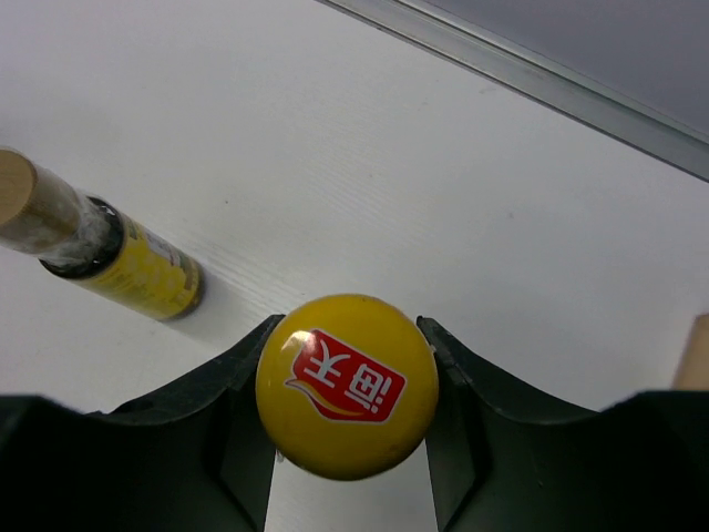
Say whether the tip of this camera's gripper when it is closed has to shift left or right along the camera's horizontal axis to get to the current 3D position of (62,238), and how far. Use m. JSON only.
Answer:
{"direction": "left", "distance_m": 0.103}

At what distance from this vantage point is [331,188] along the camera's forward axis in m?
0.298

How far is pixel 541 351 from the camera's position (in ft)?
0.891

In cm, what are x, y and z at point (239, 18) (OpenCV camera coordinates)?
(-8.6, -19.0, 33.5)

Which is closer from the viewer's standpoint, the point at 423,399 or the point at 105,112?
the point at 423,399

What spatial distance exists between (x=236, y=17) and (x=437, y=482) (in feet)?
1.155

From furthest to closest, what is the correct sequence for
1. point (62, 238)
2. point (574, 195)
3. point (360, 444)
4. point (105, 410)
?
point (574, 195)
point (105, 410)
point (62, 238)
point (360, 444)

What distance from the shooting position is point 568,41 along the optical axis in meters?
0.314

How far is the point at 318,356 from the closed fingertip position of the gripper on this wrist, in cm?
6.4

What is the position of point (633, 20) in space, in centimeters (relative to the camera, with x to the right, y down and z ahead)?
(18.2, -15.7, 27.8)

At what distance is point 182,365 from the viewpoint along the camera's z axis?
0.266 m

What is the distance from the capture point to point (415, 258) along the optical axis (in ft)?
0.939

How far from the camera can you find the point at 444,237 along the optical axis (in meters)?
0.290

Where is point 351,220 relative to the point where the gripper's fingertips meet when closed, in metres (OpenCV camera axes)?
(0.001, -0.050, 0.143)

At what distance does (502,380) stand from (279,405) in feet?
0.146

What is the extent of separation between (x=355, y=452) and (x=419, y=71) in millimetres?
305

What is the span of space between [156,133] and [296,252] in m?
0.134

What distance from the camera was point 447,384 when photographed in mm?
94

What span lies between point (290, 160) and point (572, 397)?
238 millimetres

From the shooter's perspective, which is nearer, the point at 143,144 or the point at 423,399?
the point at 423,399

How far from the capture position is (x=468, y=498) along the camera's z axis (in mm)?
77

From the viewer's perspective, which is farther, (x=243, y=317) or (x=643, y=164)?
(x=643, y=164)

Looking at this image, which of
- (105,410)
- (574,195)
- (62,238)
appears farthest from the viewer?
(574,195)

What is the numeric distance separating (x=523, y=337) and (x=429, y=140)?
14.8 centimetres

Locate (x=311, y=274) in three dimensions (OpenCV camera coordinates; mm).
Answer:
(-25, 6, 282)

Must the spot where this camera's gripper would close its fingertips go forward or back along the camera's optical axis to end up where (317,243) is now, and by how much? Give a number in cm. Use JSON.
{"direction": "forward", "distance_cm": 13.9}

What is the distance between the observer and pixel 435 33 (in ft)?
1.115
